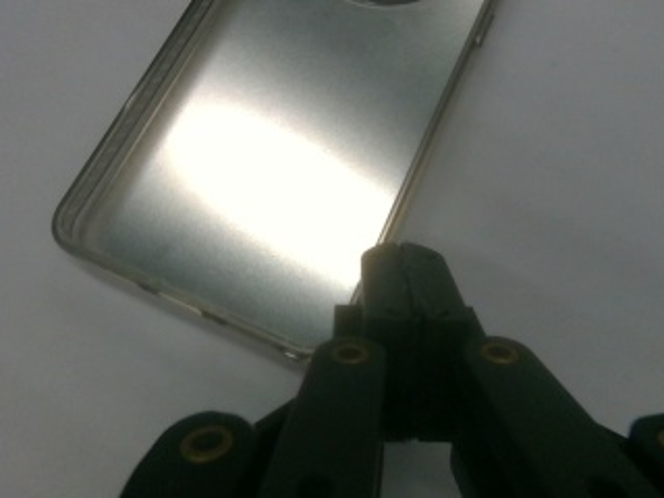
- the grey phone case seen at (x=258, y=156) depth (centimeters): 12.7
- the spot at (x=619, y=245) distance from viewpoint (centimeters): 11.0
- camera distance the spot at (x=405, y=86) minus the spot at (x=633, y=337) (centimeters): 2.6
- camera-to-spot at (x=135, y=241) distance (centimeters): 12.3
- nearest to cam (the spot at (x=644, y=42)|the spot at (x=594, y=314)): spot at (x=594, y=314)
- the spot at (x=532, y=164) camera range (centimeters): 11.9
